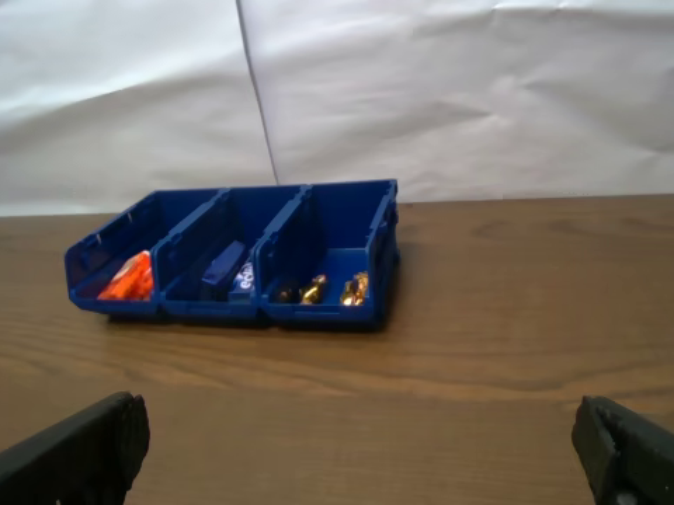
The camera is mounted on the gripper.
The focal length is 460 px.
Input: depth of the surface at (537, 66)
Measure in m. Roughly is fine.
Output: about 0.49 meters
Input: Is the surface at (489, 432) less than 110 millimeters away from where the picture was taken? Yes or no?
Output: no
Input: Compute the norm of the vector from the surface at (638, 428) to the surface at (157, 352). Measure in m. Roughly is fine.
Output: about 0.40 meters
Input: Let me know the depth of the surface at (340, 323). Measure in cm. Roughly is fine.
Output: about 40 centimeters
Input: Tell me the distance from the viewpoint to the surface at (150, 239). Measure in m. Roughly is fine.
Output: about 0.54 meters
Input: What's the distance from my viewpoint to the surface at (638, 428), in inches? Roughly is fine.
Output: about 3 inches
